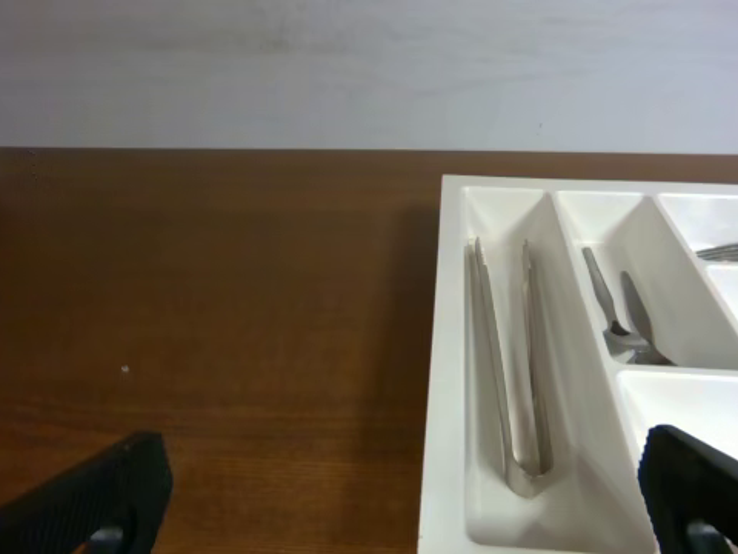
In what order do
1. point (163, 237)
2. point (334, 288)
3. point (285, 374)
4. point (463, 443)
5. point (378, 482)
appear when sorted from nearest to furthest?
point (463, 443)
point (378, 482)
point (285, 374)
point (334, 288)
point (163, 237)

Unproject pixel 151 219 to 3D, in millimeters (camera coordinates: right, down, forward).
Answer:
(-208, -55, 497)

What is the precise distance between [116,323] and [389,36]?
1.287 ft

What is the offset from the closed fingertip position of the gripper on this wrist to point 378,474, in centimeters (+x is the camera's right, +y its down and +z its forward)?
(-0.1, 7.1, 16.9)

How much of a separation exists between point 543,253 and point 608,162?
0.24 metres

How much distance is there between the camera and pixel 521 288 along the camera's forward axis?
0.38 m

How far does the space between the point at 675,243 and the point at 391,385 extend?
23.0 centimetres

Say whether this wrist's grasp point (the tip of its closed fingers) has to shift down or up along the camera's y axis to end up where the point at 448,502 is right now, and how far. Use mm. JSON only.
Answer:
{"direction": "down", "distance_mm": 54}

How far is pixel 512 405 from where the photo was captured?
29.2cm

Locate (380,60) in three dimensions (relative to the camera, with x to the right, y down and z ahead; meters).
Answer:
(0.014, -0.239, 0.552)

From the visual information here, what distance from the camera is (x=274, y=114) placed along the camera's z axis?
60.3 centimetres

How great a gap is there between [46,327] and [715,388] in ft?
1.41

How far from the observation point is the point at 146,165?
59.9 cm

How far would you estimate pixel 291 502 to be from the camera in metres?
0.26

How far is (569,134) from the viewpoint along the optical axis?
57.7 centimetres

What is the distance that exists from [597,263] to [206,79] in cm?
47.1

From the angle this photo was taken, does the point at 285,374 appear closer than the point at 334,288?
Yes

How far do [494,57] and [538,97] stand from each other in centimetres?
7.0

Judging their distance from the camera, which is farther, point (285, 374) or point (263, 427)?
point (285, 374)

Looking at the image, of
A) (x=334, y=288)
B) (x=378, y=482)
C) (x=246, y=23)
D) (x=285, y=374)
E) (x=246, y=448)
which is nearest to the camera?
(x=378, y=482)

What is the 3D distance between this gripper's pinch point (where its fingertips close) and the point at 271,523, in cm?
18.4

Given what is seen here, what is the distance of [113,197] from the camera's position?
0.54m

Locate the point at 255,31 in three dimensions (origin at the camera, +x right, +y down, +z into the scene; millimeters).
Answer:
(-121, -266, 551)

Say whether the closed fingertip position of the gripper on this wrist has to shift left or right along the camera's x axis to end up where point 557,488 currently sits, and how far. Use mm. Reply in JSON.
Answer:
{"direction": "right", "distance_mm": 90}

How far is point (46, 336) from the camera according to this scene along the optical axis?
368mm

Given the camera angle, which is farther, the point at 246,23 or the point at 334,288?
the point at 246,23

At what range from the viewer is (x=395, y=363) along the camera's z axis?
0.33m
